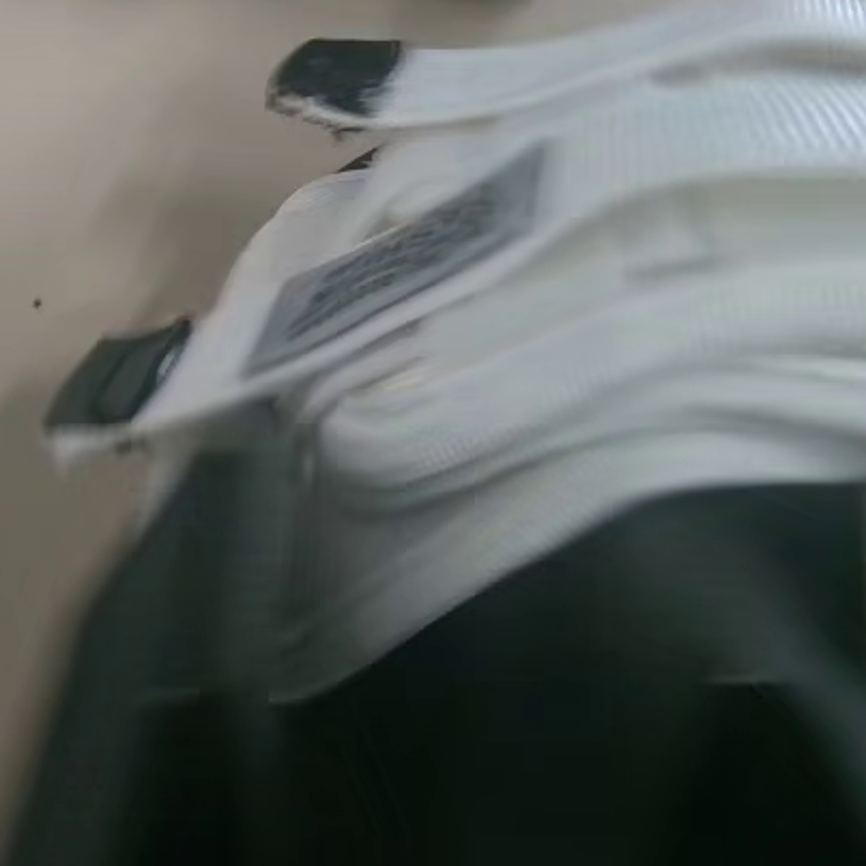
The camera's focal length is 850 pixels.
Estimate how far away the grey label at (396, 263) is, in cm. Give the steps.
Physical size ~ 3.3 cm
Edge pixels: (260, 336), (539, 188)
Size in the image = sqrt((539 - 260)**2 + (336 - 188)**2) = 316 px
Distance = focal length * physical size / size in the image = 850 * 3.3 / 316 = 8.9 cm
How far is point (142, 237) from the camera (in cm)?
18.5
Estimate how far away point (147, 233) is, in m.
0.186
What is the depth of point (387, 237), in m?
0.091
